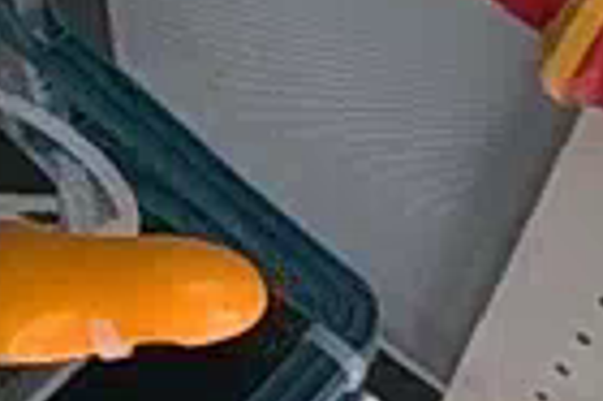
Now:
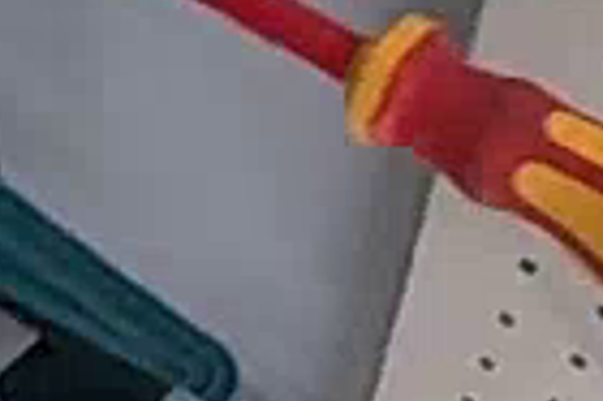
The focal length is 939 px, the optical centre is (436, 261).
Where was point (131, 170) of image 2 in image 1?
[250, 65]
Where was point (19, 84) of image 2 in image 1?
out of view
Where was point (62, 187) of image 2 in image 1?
[177, 75]
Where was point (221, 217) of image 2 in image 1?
[339, 122]
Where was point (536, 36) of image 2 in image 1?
out of view
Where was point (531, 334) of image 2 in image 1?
out of view
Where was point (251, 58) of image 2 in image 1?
out of view
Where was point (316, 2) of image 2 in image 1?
out of view
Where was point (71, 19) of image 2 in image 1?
out of view
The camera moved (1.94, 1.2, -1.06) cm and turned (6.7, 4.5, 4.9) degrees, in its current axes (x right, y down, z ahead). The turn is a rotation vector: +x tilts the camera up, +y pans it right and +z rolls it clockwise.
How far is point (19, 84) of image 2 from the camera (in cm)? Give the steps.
Same point in image 1: out of view, so can't triangulate
Depth ≈ 45.1 cm
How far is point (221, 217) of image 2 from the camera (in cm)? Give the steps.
Same point in image 1: (339, 122)
Lens distortion: small
Without the rotation = (339, 122) rotated by (-6.7, -4.5, -4.9) degrees = (258, 244)
Disparity in x = 258 − 221 = 37 px
Pixels from centre = 258 − 436 = -178 px
Depth = (focal length × move right − pixels from centre × move ahead) / disparity = (939 × 1.94 − (-178) × (-1.06)) / 37 = (1821.66 − 188.68) / 37 = 1632.98 / 37 = 44.1 cm
